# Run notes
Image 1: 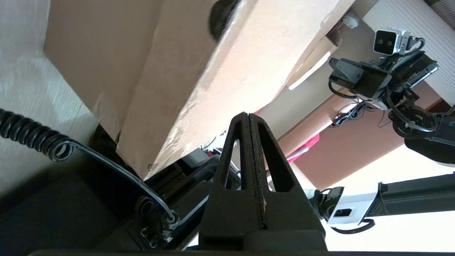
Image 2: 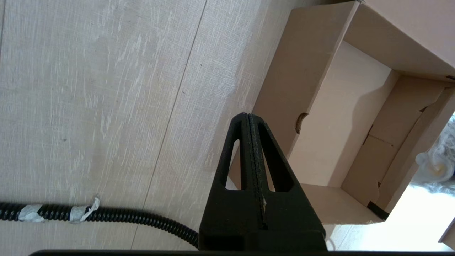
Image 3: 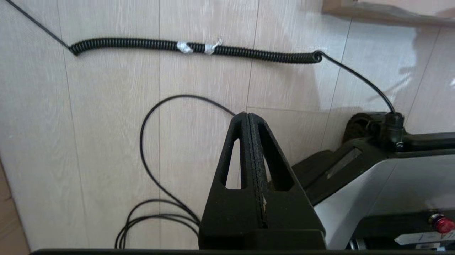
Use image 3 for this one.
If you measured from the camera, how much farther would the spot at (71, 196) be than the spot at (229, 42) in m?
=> Approximately 0.161 m.
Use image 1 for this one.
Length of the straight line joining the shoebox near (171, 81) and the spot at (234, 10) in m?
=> Somewhere around 0.065 m.
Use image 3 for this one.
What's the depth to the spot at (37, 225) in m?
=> That's 0.712 m.
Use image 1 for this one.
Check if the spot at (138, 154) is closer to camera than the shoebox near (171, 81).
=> no
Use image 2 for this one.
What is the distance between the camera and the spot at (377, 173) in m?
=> Around 0.496 m.
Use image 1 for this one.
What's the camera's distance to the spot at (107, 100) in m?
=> The spot at (107, 100) sits about 0.208 m away.
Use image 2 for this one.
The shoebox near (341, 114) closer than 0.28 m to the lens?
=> no
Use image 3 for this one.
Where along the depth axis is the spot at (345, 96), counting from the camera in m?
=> About 0.549 m from the camera.
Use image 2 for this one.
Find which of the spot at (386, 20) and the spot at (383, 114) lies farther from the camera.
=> The spot at (383, 114) lies farther out.
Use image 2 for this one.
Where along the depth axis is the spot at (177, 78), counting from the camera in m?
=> The camera is 0.342 m from the spot at (177, 78).
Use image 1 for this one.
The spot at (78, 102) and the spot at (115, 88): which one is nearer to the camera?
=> It's the spot at (115, 88).
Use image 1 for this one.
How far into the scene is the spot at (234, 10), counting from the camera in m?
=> It's roughly 0.122 m from the lens.
